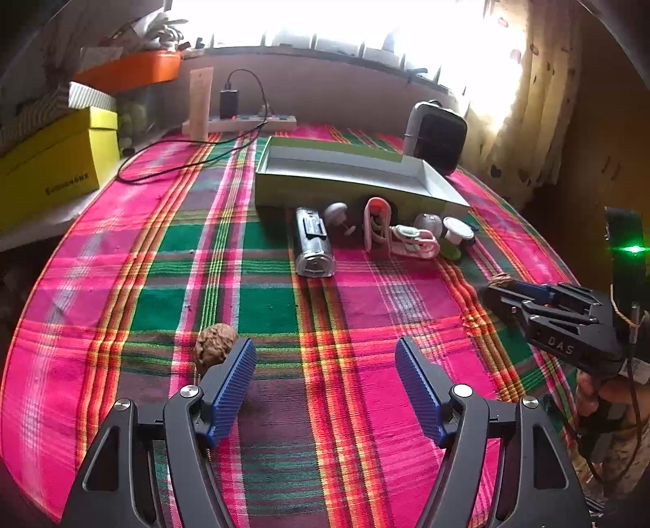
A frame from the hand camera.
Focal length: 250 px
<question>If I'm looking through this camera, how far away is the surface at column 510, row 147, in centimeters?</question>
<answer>It's roughly 62.5 cm from the lens.</answer>
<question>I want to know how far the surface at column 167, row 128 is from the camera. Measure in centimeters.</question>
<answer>45.4 cm, roughly.</answer>
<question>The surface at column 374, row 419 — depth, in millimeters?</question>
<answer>Somewhere near 114 mm.</answer>
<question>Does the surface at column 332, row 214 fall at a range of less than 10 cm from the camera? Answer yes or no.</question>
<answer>No</answer>
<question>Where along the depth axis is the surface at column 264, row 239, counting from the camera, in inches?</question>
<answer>The surface at column 264, row 239 sits about 8.0 in away.</answer>
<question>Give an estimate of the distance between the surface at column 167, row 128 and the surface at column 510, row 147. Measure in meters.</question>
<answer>Best guess: 1.073 m.</answer>
